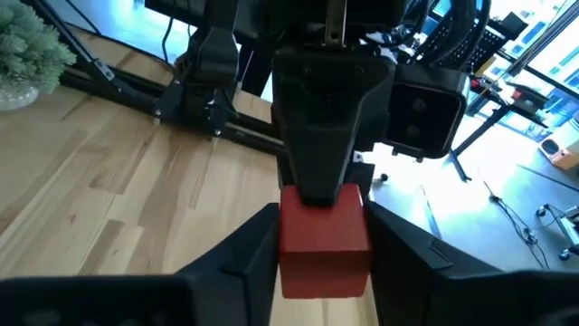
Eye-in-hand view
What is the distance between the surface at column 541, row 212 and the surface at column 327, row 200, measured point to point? ~4.14 metres.
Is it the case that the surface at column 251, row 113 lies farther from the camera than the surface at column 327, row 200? Yes.
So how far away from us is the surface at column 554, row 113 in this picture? ~4.34 metres.
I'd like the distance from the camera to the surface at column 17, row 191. ~0.36 metres.
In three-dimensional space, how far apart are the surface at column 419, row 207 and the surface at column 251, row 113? ~2.04 metres.
